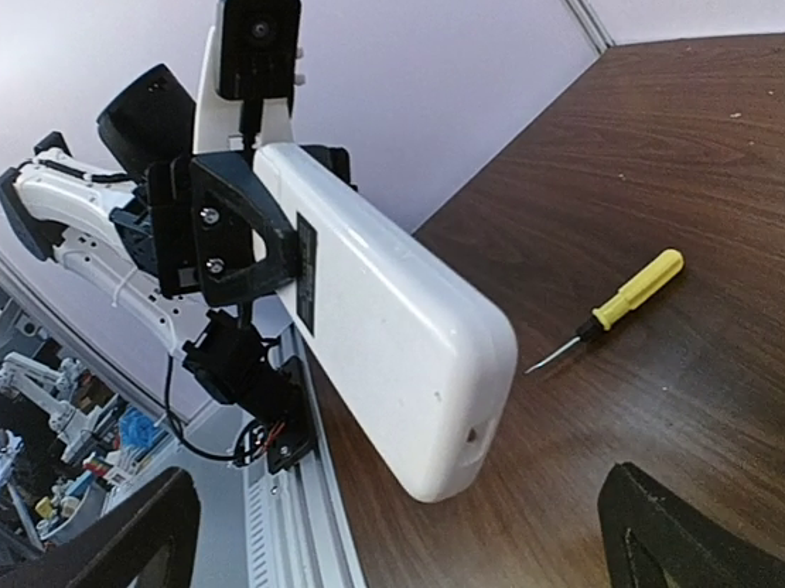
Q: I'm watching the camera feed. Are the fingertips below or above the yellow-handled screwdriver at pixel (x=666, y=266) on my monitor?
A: In the photo, the fingertips are below the yellow-handled screwdriver at pixel (x=666, y=266).
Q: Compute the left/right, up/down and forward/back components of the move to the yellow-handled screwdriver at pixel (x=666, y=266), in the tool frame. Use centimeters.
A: In the end effector's own frame, reaching the yellow-handled screwdriver at pixel (x=666, y=266) takes a move of 20.0 cm to the right, 5.3 cm down and 22.1 cm forward.
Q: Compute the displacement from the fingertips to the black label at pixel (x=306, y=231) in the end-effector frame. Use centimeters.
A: Move the gripper 2.6 cm to the left, 3.7 cm up and 6.1 cm forward.
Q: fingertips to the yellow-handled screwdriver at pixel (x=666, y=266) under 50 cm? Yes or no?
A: Yes.
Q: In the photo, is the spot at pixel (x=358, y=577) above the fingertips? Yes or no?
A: No.
